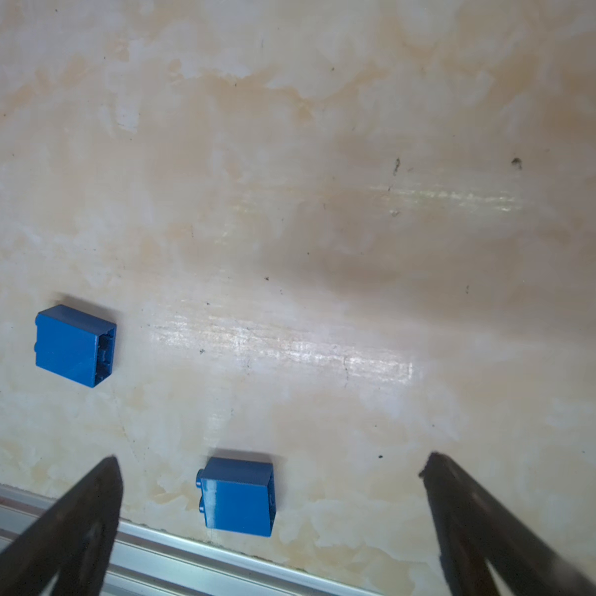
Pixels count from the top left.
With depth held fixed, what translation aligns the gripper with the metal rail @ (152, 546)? You'd go 8.0 centimeters to the left and 16.2 centimeters down.
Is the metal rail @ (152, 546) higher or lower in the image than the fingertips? In the image, the metal rail @ (152, 546) appears lower than the fingertips.
